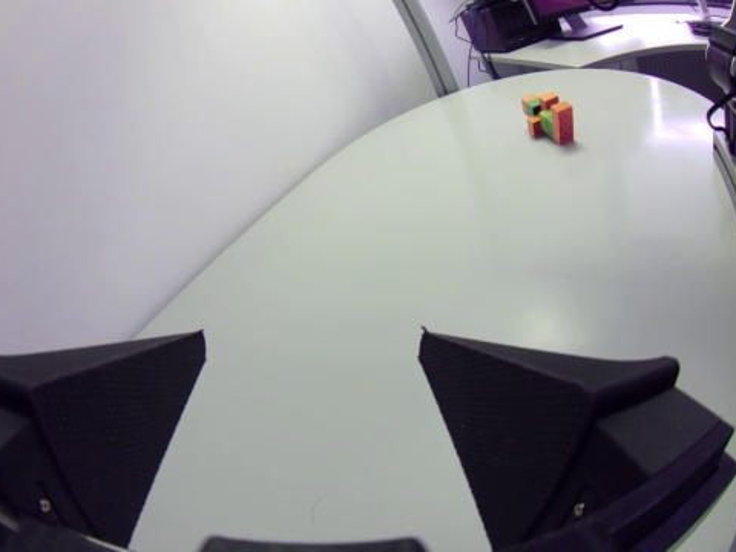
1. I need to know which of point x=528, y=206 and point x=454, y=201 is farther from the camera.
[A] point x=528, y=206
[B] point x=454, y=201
[B] point x=454, y=201
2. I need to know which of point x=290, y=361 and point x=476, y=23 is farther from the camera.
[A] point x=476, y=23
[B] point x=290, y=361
[A] point x=476, y=23
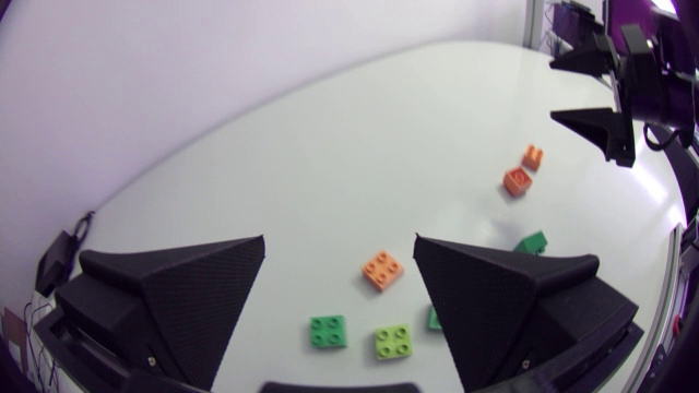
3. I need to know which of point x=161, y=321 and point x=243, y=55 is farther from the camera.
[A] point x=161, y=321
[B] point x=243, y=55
[B] point x=243, y=55
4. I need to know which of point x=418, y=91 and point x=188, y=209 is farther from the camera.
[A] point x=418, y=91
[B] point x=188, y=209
[A] point x=418, y=91
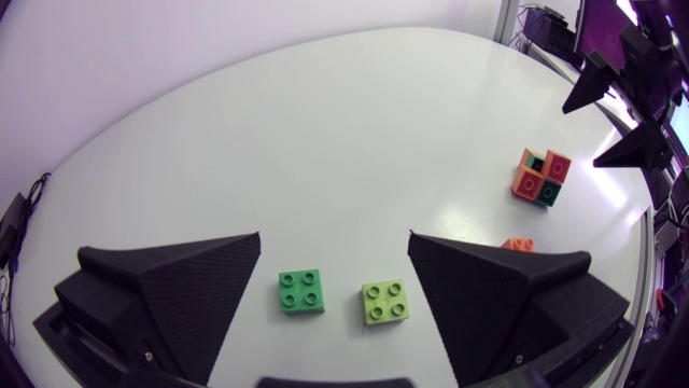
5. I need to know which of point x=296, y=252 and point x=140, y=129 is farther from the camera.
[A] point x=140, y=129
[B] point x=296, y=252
[A] point x=140, y=129
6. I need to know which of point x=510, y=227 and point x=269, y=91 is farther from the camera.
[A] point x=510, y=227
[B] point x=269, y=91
[B] point x=269, y=91
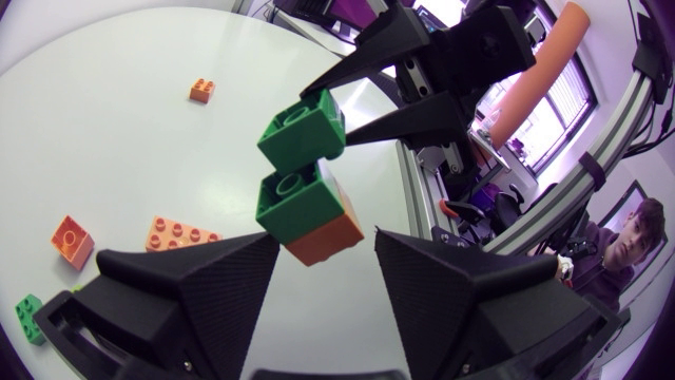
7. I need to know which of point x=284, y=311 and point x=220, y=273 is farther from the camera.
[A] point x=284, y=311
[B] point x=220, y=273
[A] point x=284, y=311
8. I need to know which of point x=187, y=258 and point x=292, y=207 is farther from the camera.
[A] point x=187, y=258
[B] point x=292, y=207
[B] point x=292, y=207
